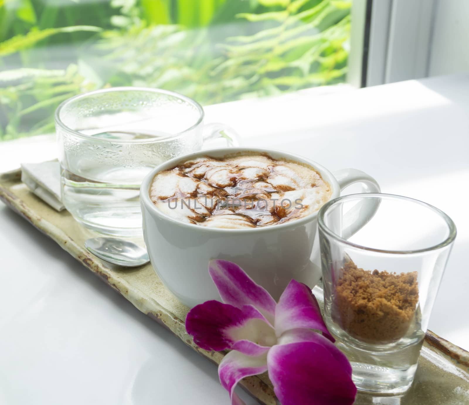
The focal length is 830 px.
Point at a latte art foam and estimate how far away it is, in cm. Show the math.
Position in the image: (238, 192)
Edges: (149, 192), (331, 190)
Apparent size = sqrt((331 - 149)^2 + (192 - 190)^2) = 182 px
Real size ≈ 8.5 cm
Depth = focal length * real size / apparent size = 830 * 8.5 / 182 = 38.8 cm
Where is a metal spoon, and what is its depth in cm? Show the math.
Position in the image: (117, 251)
Edges: (85, 243), (149, 259)
Apparent size = sqrt((149 - 85)^2 + (259 - 243)^2) = 66 px
Real size ≈ 3.5 cm
Depth = focal length * real size / apparent size = 830 * 3.5 / 66 = 44.0 cm
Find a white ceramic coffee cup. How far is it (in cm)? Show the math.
Position in the image: (239, 245)
Edges: (149, 254), (371, 215)
Apparent size = sqrt((371 - 149)^2 + (254 - 215)^2) = 225 px
Real size ≈ 9.8 cm
Depth = focal length * real size / apparent size = 830 * 9.8 / 225 = 36.2 cm
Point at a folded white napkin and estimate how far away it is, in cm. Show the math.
Position in the image: (44, 182)
Edges: (30, 163), (63, 209)
Apparent size = sqrt((63 - 30)^2 + (209 - 163)^2) = 57 px
Real size ≈ 3.4 cm
Depth = focal length * real size / apparent size = 830 * 3.4 / 57 = 49.5 cm
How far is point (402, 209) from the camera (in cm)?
36.3
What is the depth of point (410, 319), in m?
0.333
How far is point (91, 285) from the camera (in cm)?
42.8
